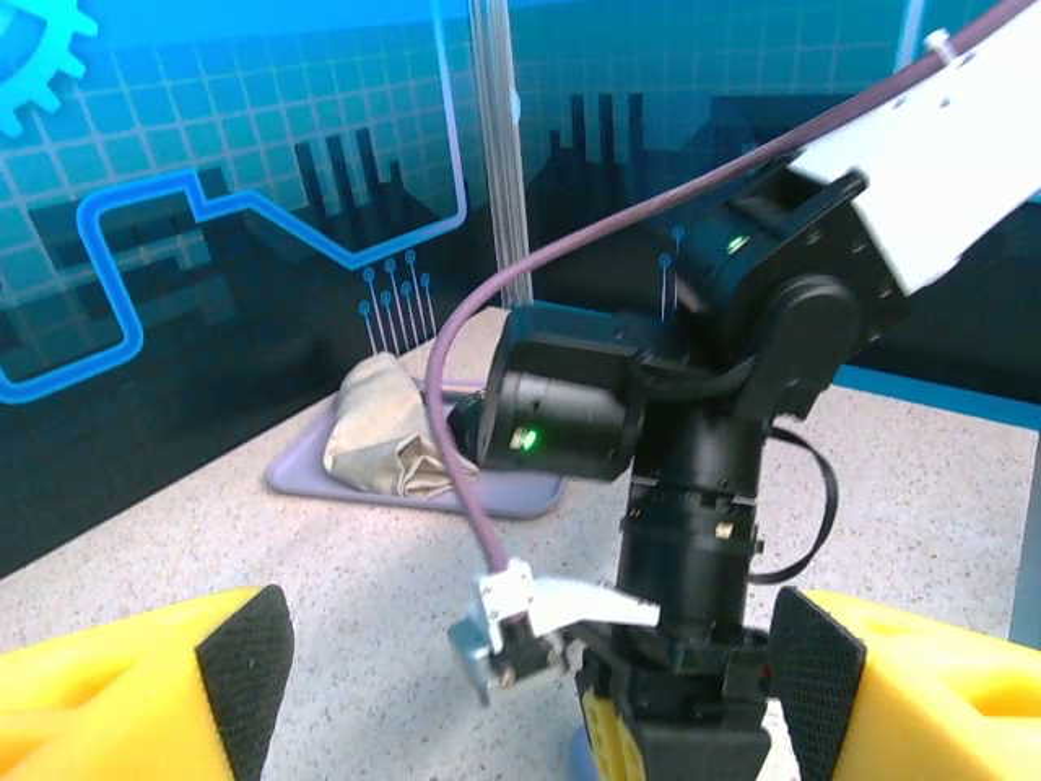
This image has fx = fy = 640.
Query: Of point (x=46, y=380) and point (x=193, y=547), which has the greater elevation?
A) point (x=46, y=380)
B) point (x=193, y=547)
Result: A
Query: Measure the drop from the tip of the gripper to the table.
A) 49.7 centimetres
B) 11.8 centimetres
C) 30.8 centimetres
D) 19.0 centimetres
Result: C
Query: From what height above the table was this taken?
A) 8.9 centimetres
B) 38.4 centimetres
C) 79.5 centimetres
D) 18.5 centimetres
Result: B
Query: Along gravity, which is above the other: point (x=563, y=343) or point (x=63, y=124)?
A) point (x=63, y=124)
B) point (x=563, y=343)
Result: A
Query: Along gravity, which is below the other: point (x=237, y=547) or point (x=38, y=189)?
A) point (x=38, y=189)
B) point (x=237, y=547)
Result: B
